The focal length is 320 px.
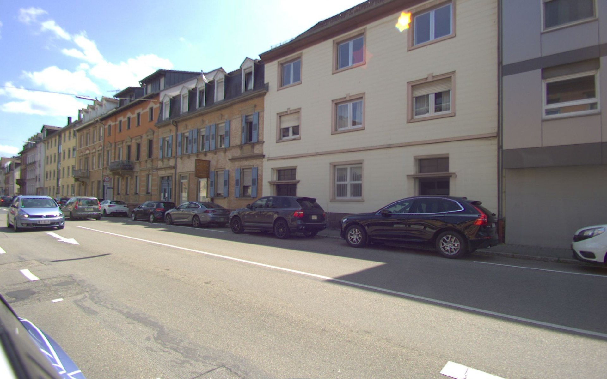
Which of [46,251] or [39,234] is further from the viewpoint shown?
[39,234]

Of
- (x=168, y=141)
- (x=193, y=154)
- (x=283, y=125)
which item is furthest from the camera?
(x=168, y=141)

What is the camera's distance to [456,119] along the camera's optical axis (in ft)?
39.2

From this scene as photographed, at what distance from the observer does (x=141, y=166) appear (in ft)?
101

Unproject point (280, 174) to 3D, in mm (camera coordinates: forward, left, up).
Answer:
(18993, 1114, 796)

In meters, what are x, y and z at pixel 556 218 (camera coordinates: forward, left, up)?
(9.94, -8.12, -0.92)

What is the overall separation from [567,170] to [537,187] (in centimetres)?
92

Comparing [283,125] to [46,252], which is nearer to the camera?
[46,252]

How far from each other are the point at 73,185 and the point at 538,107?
180 feet

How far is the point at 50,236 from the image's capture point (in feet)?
41.0

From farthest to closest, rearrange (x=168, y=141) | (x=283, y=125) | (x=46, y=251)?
1. (x=168, y=141)
2. (x=283, y=125)
3. (x=46, y=251)

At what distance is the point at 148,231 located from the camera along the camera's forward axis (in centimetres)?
1511

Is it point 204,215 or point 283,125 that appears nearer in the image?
point 204,215

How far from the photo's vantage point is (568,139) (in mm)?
9480

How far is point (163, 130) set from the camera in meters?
28.0

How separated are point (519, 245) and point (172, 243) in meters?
11.7

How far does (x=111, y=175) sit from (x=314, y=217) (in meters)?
29.3

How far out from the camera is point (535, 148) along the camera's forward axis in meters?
9.97

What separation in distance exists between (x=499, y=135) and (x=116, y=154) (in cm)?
3690

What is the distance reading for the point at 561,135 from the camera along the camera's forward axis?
958 cm

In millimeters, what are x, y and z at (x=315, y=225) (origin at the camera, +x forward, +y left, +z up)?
(12082, -655, -1361)

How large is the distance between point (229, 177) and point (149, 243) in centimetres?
1102

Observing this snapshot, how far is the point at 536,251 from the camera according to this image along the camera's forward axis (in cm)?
951
